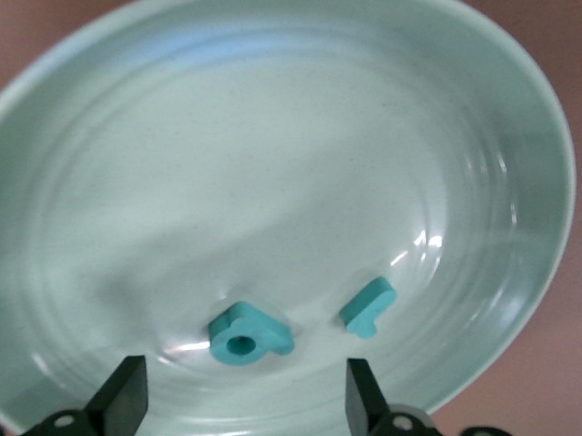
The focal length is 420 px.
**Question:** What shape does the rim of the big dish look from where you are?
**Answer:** Its rim looks oval.

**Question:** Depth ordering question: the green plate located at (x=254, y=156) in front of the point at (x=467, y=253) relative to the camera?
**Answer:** Yes.

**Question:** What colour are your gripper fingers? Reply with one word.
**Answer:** Black

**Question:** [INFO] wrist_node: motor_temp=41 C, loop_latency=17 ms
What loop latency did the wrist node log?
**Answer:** 17 ms

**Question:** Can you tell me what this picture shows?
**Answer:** Two small teal pieces, one with a round hole, lie in a glossy pale green dish, with the tips of my gripper at the bottom of the view.

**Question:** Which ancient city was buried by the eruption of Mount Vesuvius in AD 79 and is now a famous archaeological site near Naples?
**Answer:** Pompeii was buried by that eruption, as was nearby Herculaneum.

